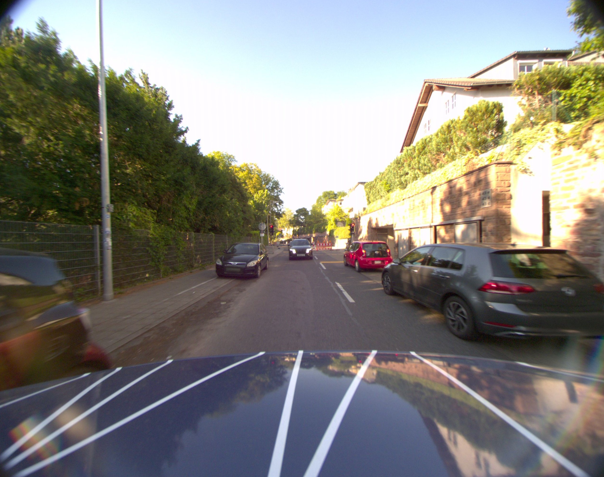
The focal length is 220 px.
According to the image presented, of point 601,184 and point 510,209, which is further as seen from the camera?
point 510,209

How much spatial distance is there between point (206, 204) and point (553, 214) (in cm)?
1324

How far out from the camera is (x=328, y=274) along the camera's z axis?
1013cm

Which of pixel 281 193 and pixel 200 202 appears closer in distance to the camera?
pixel 200 202

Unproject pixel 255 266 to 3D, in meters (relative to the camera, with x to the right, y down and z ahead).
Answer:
(-1.92, 1.13, 8.81)

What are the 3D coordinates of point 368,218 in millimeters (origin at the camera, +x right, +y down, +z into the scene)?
(6252, -1844, 20631)

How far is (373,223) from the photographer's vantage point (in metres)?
19.2

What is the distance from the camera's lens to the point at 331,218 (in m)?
50.1

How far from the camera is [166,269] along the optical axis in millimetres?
9058

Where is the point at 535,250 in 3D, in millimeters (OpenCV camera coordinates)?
(7628, 414, 7142)

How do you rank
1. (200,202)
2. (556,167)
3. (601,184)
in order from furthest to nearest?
(200,202)
(556,167)
(601,184)

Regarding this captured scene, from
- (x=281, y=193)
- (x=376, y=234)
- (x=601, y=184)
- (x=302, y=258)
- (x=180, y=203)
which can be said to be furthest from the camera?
(x=281, y=193)

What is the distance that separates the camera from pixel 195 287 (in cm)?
764

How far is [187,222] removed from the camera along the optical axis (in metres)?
10.6

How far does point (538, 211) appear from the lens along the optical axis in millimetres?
7151

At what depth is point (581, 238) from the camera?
4907 mm

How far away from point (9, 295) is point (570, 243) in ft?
29.6

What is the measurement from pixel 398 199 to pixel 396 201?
0.49 metres

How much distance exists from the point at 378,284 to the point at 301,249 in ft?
31.6

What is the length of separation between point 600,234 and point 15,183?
13008 mm

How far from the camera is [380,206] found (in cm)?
2007

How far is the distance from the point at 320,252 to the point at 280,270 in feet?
46.7

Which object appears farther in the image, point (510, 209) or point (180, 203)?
point (180, 203)
